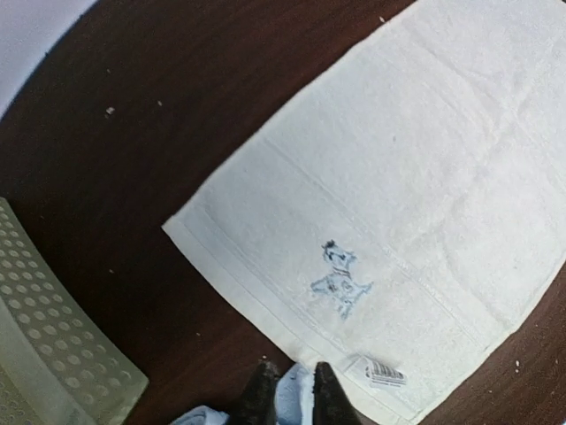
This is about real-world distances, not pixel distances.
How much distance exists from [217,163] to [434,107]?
0.169 meters

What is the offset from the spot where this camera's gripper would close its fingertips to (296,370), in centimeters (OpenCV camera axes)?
(0.3, 5.2, 10.0)

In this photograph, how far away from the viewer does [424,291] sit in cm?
19.0

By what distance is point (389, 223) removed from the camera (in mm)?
195

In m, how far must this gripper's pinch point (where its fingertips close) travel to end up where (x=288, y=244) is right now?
0.115

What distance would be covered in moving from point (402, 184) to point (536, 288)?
14.5 centimetres

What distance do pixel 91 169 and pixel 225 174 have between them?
0.437 ft

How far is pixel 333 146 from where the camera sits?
0.203 m

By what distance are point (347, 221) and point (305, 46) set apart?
0.144 m

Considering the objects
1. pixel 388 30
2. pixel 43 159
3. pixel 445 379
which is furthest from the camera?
pixel 43 159

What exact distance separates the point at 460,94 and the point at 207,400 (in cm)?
31.4

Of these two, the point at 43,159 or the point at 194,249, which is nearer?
the point at 194,249

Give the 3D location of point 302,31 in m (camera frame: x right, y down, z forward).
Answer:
(0.010, -0.157, 0.213)

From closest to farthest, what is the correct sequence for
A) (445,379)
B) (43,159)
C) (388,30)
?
(445,379), (388,30), (43,159)

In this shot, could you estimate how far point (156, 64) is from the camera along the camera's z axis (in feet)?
0.738

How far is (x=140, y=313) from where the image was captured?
0.211 meters

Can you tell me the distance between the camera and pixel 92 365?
17.2cm

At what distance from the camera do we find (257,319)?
20.1 cm

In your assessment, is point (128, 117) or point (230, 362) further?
point (128, 117)

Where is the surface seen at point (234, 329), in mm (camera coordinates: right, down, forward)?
(-40, 78, 203)

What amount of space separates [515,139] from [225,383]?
0.299m

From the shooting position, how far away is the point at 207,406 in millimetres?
195

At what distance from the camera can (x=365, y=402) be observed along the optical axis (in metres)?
0.189

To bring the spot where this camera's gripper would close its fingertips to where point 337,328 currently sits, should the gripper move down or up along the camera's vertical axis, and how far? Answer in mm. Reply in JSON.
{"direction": "down", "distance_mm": 20}

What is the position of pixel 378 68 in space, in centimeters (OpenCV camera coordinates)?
(6.8, -11.8, 20.3)

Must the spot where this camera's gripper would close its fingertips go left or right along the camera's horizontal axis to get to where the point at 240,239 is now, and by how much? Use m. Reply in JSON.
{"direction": "left", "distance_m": 0.036}

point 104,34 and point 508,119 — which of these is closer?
point 508,119
